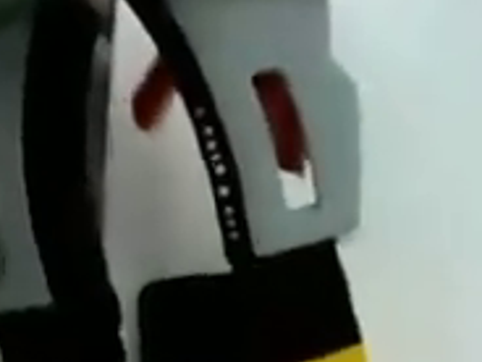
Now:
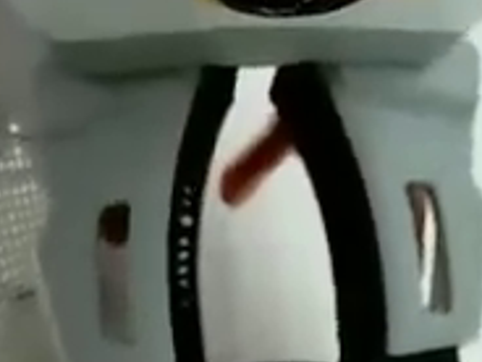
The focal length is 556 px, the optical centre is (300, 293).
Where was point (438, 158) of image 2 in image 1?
[289, 43]
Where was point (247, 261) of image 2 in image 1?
[184, 176]
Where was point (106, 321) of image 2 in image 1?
out of view
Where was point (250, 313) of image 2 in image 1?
[187, 230]
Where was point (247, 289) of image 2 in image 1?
[184, 206]
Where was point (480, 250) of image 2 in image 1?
[354, 142]
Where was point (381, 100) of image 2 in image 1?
out of view
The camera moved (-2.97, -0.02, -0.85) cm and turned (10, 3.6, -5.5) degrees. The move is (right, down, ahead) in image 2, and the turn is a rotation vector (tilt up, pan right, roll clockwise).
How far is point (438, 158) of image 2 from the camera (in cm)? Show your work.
Same point in image 1: (289, 43)
Lens distortion: too large to triangulate
Estimated depth ~ 9.8 cm
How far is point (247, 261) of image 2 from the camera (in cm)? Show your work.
Same point in image 1: (184, 176)
Lens distortion: small
With the camera's turn undone = (184, 176) rotated by (-10, -3.6, 5.5) degrees = (157, 262)
Shift in x = 157 - 247 = -90 px
Pixels from centre = 157 - 300 = -143 px
Depth = (focal length * move right - pixels from centre * move ahead) / shift = (556 * (-2.97) - (-143) * (-0.85)) / (-90) = (-1651.32 - 121.55) / (-90) = -1772.87 / (-90) = 19.7 cm
